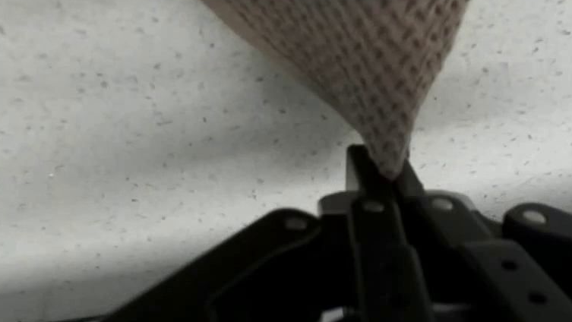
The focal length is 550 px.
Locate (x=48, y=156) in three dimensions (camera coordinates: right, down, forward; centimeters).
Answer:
(-9.7, -0.2, 22.4)

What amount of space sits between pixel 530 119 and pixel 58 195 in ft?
0.669

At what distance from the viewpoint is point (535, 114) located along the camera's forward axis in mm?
221

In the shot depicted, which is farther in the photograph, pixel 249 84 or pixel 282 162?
pixel 282 162

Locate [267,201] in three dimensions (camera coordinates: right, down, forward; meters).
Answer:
(-0.009, 0.019, 0.264)

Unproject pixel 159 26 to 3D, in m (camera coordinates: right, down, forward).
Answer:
(-0.040, -0.043, 0.171)

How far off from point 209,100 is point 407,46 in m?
0.087

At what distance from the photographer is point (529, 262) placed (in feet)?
0.327

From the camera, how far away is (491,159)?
246 mm

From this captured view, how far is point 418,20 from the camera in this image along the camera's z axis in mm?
135

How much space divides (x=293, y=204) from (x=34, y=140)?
118 millimetres

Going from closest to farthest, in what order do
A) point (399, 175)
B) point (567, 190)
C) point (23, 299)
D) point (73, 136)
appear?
point (399, 175) < point (73, 136) < point (567, 190) < point (23, 299)

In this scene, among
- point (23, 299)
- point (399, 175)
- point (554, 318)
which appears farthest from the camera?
point (23, 299)

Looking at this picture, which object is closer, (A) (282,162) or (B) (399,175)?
(B) (399,175)

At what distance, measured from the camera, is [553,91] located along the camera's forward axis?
21.0 cm

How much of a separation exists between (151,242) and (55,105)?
0.112m

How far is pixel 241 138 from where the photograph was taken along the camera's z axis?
0.731 ft

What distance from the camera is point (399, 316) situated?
0.085 metres

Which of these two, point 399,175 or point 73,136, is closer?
point 399,175

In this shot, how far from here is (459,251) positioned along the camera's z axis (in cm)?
10.6

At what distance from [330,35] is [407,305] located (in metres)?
0.079

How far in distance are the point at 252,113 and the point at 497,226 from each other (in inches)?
4.27

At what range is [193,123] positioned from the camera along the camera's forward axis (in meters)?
0.213
